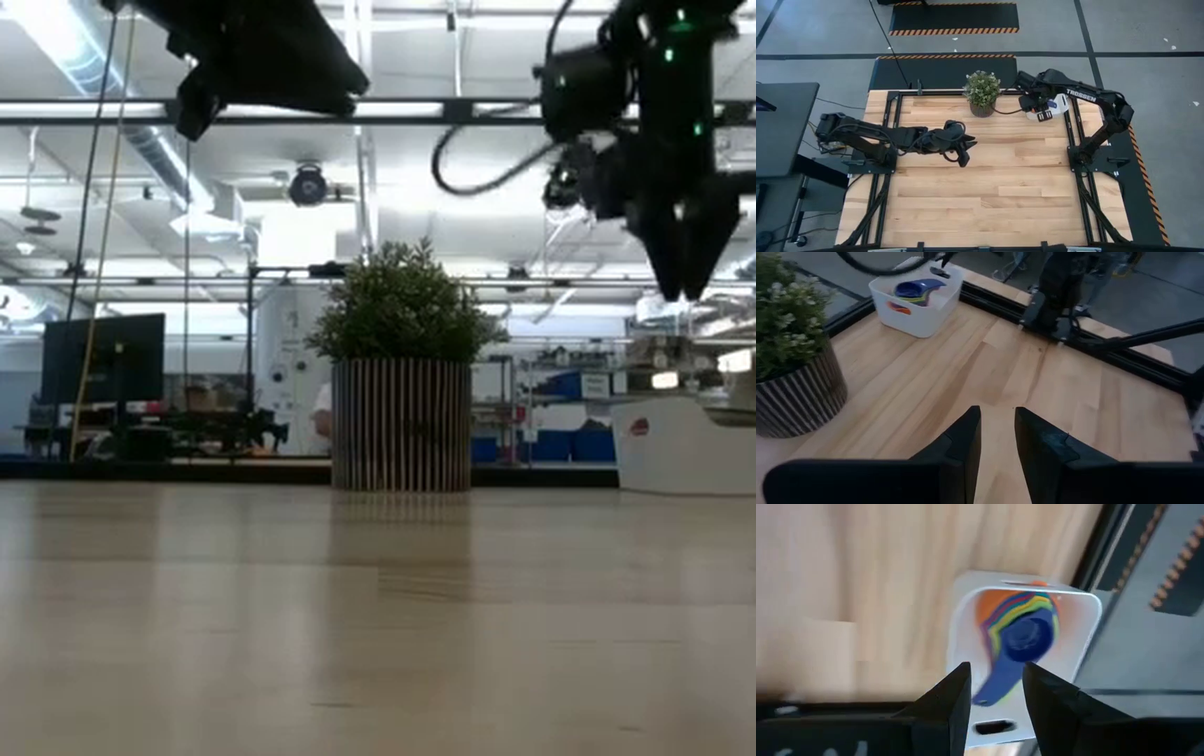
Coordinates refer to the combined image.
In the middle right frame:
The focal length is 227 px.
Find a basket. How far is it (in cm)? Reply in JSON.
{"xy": [920, 318], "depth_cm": 44.3}
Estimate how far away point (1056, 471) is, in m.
0.065
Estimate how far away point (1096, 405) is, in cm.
45.5
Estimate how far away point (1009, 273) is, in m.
2.645
